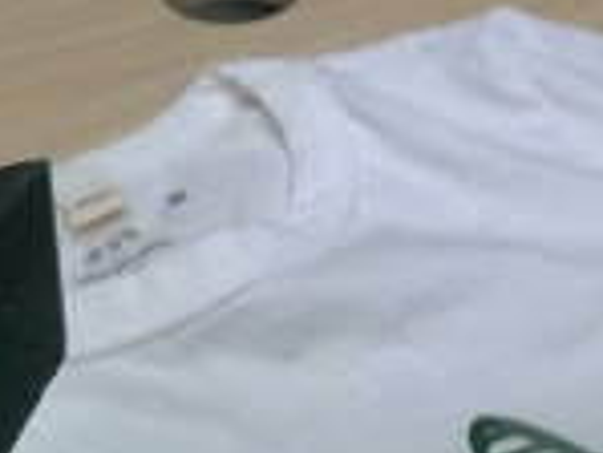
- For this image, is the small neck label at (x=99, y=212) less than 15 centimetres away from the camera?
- No.
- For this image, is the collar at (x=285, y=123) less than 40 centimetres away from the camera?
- Yes.
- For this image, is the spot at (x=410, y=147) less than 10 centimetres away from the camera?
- No.
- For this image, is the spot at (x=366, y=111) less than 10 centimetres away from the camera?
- No.
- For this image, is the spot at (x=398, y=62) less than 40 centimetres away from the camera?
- Yes.
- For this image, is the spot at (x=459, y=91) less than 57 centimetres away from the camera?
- Yes.
